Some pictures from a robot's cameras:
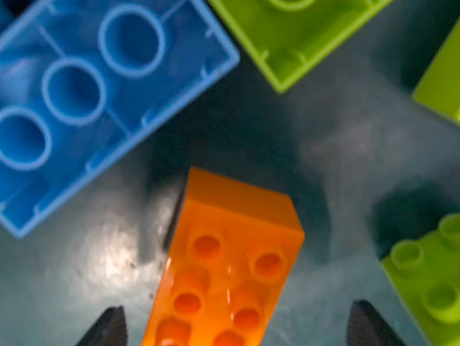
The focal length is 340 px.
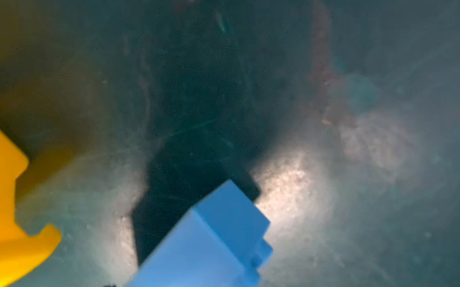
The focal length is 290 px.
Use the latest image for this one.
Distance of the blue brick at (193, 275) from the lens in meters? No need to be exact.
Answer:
0.09
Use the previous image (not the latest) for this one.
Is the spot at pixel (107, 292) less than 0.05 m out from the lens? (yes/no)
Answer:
no
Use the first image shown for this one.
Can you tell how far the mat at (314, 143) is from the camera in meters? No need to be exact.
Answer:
0.10
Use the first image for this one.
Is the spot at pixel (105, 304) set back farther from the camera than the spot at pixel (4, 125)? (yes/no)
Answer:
yes
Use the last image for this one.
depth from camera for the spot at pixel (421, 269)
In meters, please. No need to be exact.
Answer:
0.13
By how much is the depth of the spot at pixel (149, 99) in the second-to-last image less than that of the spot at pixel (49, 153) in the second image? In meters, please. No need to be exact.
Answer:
0.02
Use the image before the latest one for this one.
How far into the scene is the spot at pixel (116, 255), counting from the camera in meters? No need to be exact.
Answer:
0.11
